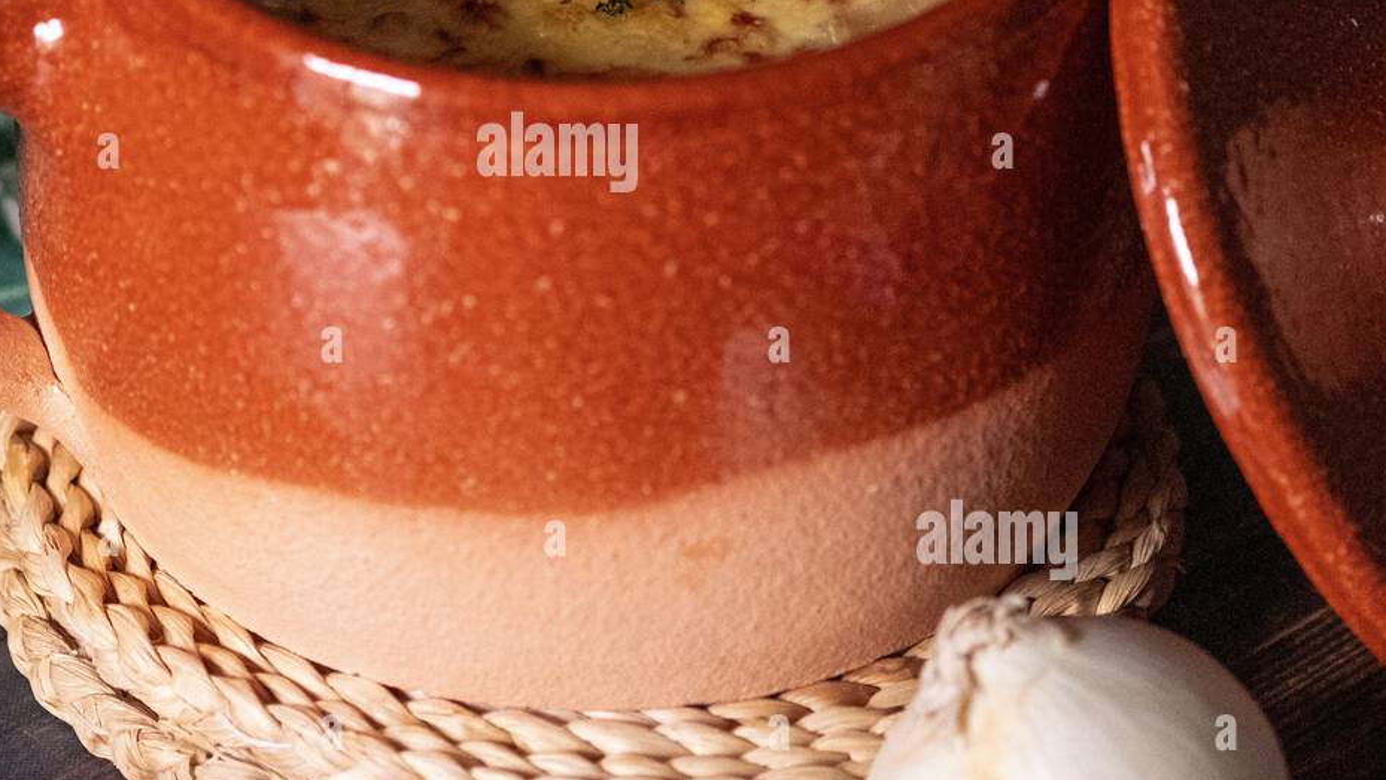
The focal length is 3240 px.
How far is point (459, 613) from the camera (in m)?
0.463
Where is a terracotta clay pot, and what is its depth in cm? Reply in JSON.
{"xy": [529, 316], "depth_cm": 43.6}
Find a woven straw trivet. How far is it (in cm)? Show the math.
Pixel: (443, 747)
Opposite edges: (17, 659), (1160, 601)
Apparent span = sqrt((1160 - 17)**2 + (659 - 601)**2) = 1144 px
True span ~ 17.5 cm
Depth = focal length * true span / apparent span = 3240 * 17.5 / 1144 = 49.6 cm
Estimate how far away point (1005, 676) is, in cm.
44.7
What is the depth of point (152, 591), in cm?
50.8
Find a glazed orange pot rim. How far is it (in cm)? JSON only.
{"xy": [248, 33], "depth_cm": 43.5}
